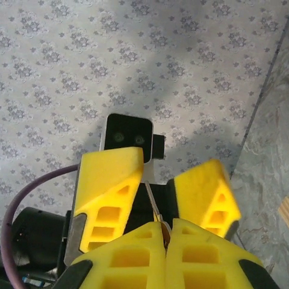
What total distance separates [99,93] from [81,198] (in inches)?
22.28

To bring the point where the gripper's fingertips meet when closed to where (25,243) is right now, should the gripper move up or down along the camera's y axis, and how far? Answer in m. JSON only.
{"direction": "down", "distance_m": 0.049}

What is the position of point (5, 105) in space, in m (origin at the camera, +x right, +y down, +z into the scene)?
(-0.377, -0.108, 0.668)

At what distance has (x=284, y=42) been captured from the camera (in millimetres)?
521

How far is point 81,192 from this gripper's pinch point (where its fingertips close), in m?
0.04

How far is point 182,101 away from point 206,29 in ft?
0.63

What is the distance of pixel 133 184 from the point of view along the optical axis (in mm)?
103

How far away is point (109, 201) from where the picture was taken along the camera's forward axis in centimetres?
10.6

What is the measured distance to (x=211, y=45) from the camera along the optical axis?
596mm

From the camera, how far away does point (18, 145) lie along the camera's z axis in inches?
27.18

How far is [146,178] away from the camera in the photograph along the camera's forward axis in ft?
0.68

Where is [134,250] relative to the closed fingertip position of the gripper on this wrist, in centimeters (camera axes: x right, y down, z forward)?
(-1.1, -0.3, -2.1)

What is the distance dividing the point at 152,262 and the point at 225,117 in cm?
62.0

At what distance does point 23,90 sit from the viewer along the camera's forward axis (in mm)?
655

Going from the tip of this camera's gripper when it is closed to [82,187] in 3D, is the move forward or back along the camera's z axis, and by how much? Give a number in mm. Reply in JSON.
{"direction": "forward", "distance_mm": 19}

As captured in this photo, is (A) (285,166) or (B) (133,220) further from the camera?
(A) (285,166)

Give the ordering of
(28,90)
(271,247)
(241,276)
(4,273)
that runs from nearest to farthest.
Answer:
(241,276) < (4,273) < (271,247) < (28,90)

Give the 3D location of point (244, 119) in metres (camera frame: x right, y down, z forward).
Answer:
(0.276, -0.069, 0.629)

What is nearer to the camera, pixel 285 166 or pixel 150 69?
pixel 285 166

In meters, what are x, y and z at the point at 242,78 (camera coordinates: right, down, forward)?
(0.263, -0.176, 0.607)

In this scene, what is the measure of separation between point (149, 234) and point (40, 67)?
0.67 m

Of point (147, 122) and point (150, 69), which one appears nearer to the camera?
point (147, 122)

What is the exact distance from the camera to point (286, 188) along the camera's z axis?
1.220ft

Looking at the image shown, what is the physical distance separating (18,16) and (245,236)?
74.7 centimetres

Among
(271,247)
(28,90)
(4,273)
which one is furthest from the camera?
(28,90)

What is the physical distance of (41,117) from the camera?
26.31 inches

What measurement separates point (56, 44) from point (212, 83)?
418 mm
